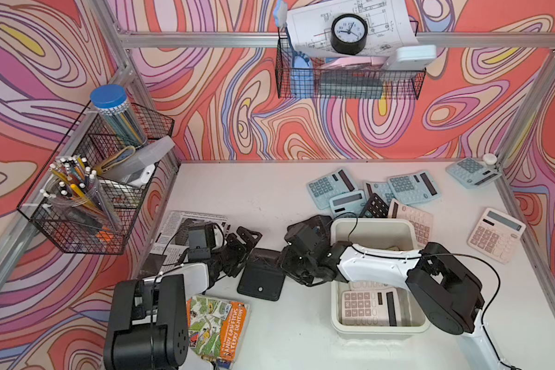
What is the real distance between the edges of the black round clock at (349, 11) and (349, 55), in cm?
10.1
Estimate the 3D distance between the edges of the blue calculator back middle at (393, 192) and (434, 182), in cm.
14.7
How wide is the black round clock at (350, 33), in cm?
8.6
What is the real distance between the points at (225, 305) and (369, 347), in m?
0.37
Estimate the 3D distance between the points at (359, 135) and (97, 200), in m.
0.80
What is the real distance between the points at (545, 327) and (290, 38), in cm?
99.1
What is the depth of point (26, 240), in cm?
60.8
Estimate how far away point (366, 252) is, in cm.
66.4
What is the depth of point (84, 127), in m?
0.77
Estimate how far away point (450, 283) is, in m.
0.57
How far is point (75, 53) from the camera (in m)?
0.77
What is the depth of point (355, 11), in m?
0.85
